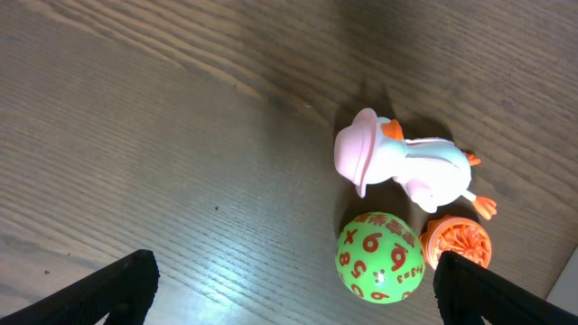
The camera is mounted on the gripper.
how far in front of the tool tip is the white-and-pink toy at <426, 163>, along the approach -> 0.124m.
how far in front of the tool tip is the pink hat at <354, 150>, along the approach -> 0.129m.
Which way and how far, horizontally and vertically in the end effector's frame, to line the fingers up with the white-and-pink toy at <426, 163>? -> Right 0.101m and down 0.024m.
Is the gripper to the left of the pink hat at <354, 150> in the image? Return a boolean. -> True
